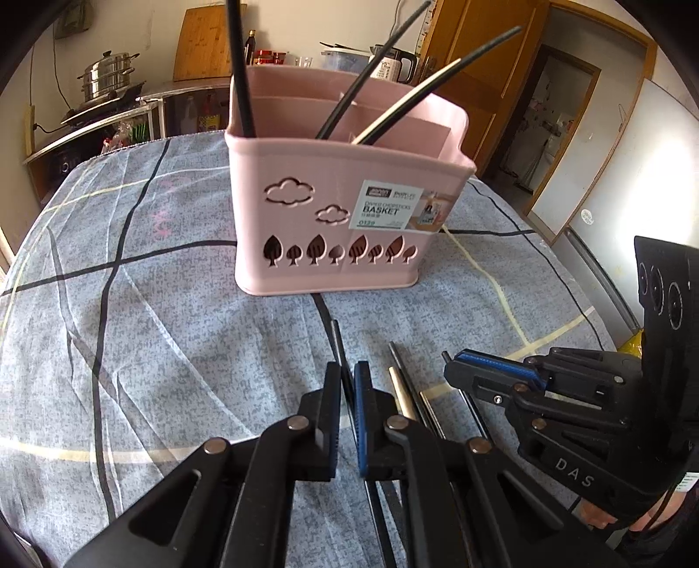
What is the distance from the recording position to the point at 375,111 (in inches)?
5.37

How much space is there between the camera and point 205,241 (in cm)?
19.4

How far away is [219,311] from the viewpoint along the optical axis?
16.0 cm

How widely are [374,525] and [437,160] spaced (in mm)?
196

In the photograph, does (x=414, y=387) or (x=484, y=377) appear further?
(x=414, y=387)

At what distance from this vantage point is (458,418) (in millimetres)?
150

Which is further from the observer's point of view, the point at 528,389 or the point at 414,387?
the point at 414,387

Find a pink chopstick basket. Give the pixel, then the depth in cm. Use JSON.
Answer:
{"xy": [345, 219], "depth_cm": 15.1}

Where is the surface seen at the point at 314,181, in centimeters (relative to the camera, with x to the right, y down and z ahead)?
(-1.6, -6.0, 12.5)

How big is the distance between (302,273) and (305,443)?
124mm

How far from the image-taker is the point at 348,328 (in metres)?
0.17

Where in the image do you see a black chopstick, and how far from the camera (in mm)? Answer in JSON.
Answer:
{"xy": [337, 339], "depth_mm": 165}

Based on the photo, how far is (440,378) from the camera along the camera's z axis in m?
0.17

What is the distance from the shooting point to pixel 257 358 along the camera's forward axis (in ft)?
0.49

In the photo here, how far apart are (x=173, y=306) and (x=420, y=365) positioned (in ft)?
0.56

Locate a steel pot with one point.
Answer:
(107, 81)

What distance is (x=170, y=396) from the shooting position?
0.12 metres

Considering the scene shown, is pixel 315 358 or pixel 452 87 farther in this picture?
pixel 452 87

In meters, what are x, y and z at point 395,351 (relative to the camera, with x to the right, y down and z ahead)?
(0.032, 0.033, 0.169)

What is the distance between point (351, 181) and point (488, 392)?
13.0cm
